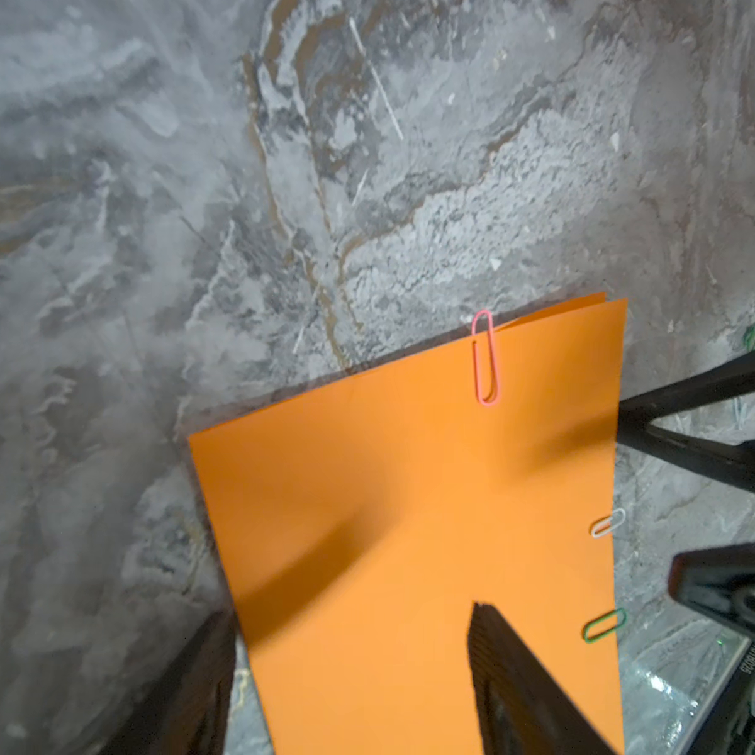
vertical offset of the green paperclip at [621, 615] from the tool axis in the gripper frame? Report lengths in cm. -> Down by 9.2 centimetres
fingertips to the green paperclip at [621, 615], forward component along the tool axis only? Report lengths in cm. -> 7.0 centimetres
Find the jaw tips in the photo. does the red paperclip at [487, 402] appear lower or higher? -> Higher
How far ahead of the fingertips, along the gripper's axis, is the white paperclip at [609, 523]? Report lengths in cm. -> 7.1 centimetres
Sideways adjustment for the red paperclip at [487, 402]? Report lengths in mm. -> Right by 41 millimetres
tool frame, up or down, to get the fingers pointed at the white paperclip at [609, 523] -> Down
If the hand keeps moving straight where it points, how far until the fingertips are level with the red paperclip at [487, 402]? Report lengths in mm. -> 51 millimetres
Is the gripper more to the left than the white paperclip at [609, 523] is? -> Yes
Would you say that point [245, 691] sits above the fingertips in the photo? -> No
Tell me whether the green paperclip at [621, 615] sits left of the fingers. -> No
